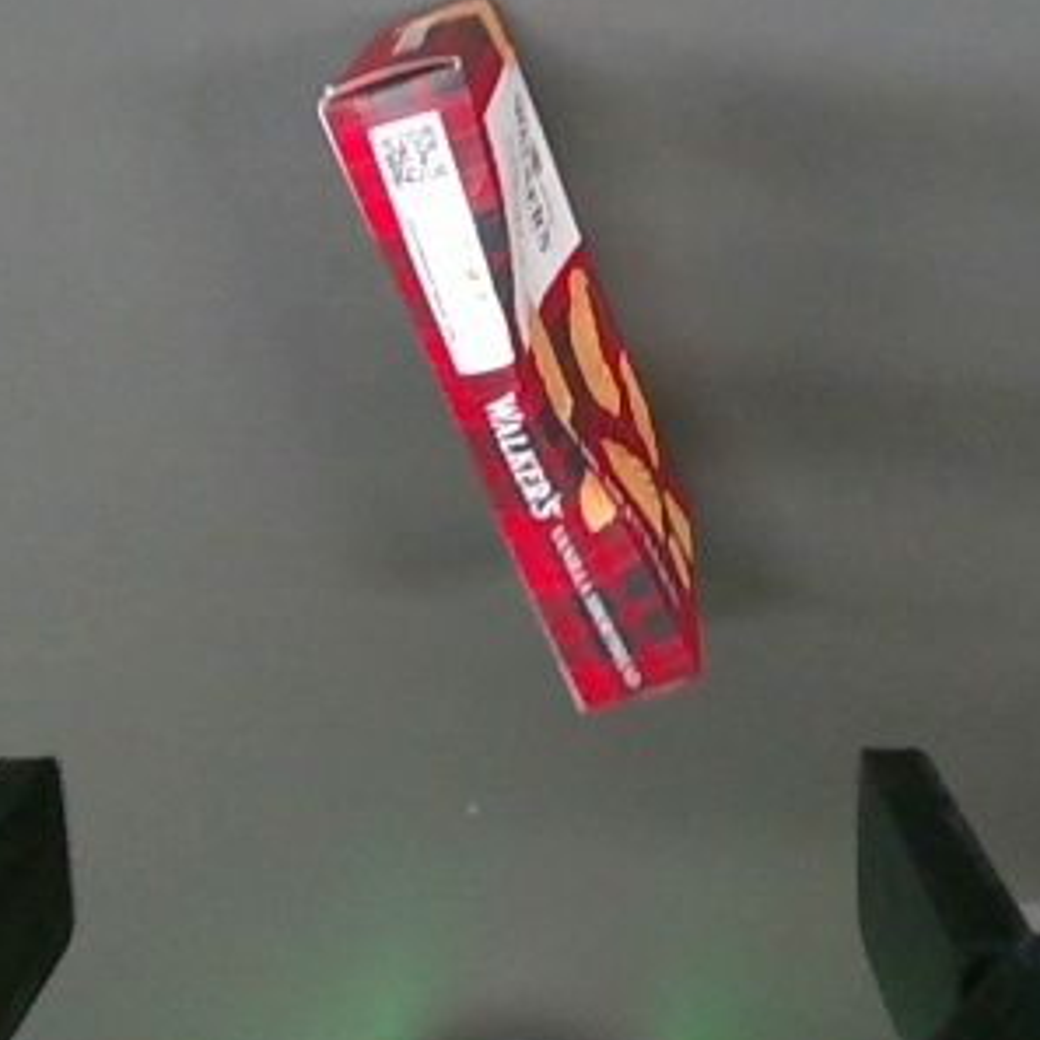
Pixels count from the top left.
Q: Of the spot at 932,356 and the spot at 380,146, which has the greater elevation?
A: the spot at 380,146
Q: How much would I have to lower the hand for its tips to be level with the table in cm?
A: 32.5cm
